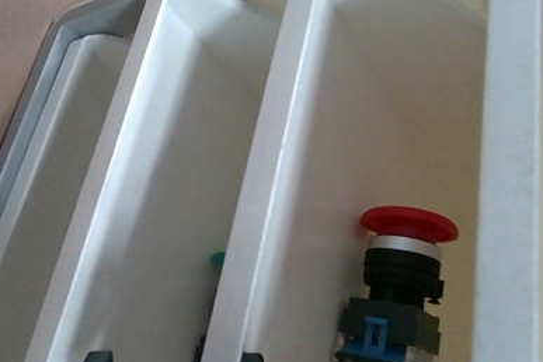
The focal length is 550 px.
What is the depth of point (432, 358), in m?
0.218
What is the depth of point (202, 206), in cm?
24.2
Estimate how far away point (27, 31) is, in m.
0.274
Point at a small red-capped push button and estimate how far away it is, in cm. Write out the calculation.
Position in the image: (393, 219)
Endpoints: (363, 216), (457, 230)
Size in the image = √((457 − 363)² + (230 − 216)²) = 95 px
Actual size ≈ 3.9 cm
Distance from the camera = focal length × actual size ÷ size in the image = 550 × 3.9 ÷ 95 = 22.6 cm
